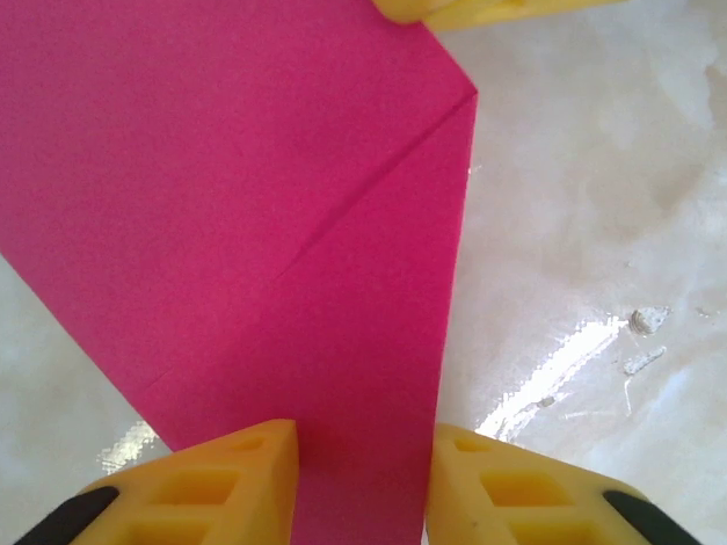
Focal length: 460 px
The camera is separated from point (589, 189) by 11 cm.
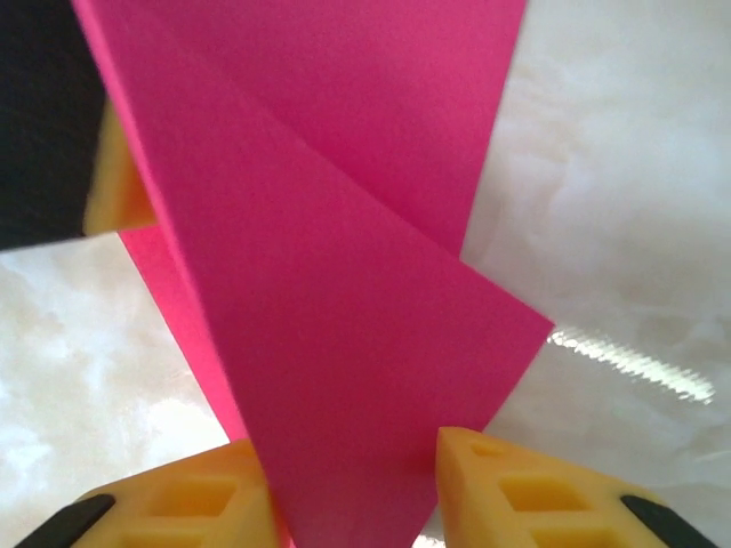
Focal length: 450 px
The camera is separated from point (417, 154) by 10 cm.
